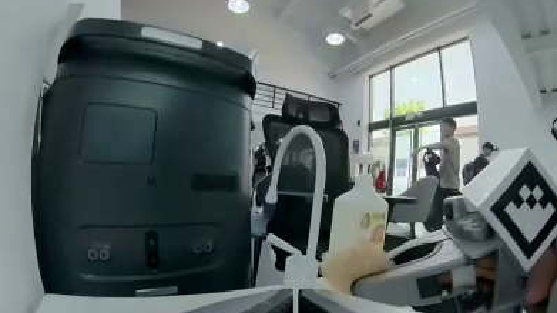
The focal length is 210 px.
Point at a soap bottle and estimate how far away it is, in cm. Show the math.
Pixel: (361, 211)
Edges: (335, 203), (387, 209)
Size in pixels = √((387 - 335)² + (209 - 203)²) = 52 px
Real size ≈ 10.1 cm
Distance = focal length × real size / size in pixels = 210 × 10.1 / 52 = 40.8 cm
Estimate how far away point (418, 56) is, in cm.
476.7
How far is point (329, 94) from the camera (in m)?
6.96
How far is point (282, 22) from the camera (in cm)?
543.9
